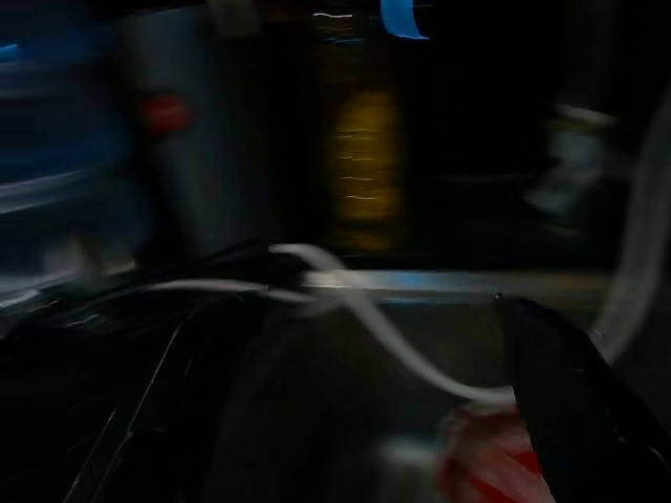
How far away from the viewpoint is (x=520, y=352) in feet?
0.299

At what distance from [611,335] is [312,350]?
0.252 m

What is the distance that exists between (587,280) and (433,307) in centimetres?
13.1

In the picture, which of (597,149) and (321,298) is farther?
(321,298)

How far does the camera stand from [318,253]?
430 mm

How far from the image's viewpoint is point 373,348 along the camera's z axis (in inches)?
15.71

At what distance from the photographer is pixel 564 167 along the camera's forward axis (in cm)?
35.2

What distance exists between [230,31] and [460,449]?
0.440 metres

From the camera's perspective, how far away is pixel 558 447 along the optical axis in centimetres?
7.5

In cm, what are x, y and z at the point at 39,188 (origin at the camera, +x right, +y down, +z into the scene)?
(-28.9, -5.8, 41.1)

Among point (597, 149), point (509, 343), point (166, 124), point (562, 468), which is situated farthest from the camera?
point (166, 124)

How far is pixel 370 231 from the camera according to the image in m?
0.433

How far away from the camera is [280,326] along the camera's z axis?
37.3cm

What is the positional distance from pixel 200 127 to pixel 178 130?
0.021m

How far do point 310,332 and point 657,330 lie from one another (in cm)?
28.5

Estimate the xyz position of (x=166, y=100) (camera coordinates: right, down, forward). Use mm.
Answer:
(-151, -132, 377)

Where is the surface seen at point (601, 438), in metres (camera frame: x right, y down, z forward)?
(0.042, 0.030, 0.065)

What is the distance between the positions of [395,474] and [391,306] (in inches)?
6.80

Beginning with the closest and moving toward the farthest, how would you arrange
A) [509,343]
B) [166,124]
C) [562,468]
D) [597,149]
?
[562,468] → [509,343] → [597,149] → [166,124]

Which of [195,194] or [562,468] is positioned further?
[195,194]

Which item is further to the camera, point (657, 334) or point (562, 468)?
point (657, 334)

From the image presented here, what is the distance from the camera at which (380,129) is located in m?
0.398

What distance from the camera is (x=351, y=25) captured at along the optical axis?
37.1 cm
